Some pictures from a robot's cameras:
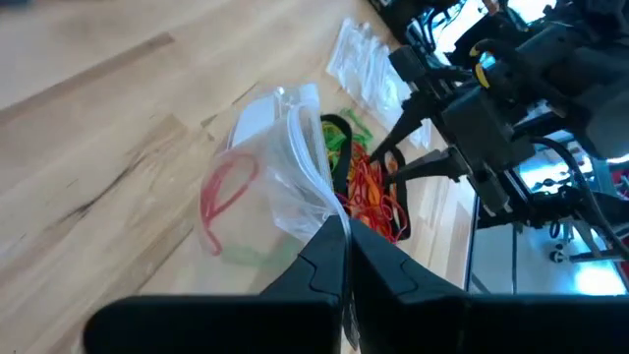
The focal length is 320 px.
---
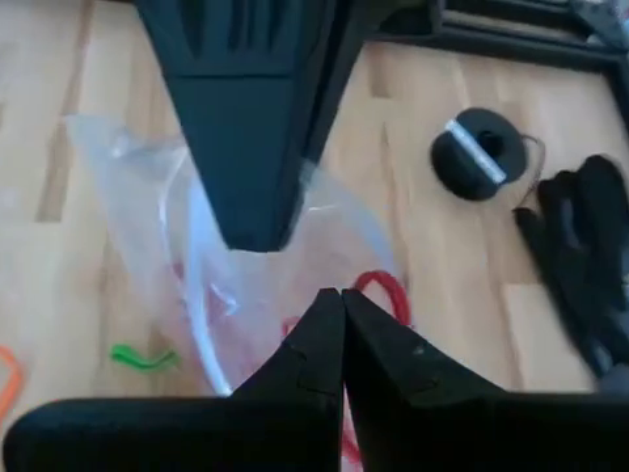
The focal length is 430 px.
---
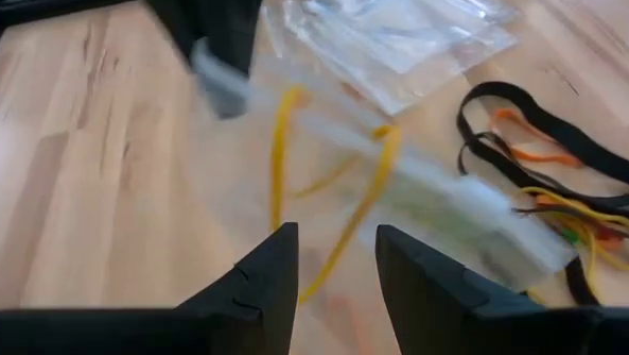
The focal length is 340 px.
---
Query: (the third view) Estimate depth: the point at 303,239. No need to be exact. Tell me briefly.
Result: The point at 303,239 sits 0.24 meters from the camera.
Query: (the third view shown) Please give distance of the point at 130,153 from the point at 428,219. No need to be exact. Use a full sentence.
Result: The actual distance between the point at 130,153 and the point at 428,219 is close to 0.25 meters.
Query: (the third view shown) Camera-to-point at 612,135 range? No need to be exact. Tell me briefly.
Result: The point at 612,135 is at a depth of 0.26 meters.
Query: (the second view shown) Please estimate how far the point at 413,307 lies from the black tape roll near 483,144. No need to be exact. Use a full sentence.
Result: The distance from the point at 413,307 to the black tape roll near 483,144 is 0.14 meters.
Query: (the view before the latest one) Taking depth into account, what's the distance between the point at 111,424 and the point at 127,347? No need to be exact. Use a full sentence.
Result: Measured point to point, the point at 111,424 and the point at 127,347 are 0.24 meters apart.
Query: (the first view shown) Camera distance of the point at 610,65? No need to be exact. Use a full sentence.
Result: The z-distance from the camera to the point at 610,65 is 0.22 meters.
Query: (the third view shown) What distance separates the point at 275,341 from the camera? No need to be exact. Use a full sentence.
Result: The estimated depth of the point at 275,341 from the camera is 0.07 meters.
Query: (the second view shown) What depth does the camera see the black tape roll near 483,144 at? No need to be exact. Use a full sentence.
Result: In camera coordinates, the black tape roll near 483,144 has a depth of 0.33 meters.
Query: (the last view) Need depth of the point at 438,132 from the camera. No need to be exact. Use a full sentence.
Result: From where the picture was taken, the point at 438,132 is about 0.27 meters away.
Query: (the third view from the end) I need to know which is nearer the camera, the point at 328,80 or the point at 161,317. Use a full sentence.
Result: For the point at 328,80 versus the point at 161,317, closer to the camera is the point at 161,317.
